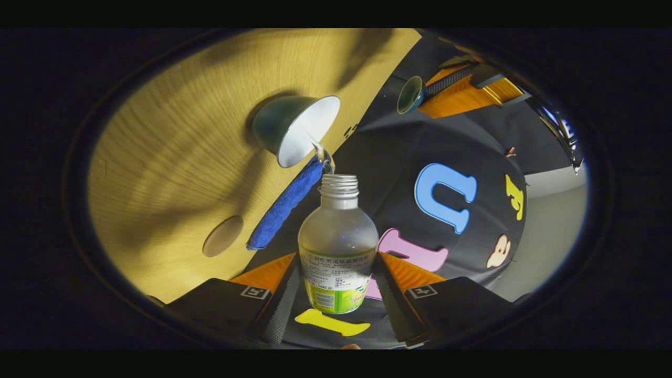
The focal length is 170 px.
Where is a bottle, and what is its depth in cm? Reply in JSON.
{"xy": [337, 232], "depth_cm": 10.4}
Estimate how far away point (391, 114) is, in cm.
56.3
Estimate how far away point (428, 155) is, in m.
0.539
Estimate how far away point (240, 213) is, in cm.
21.8
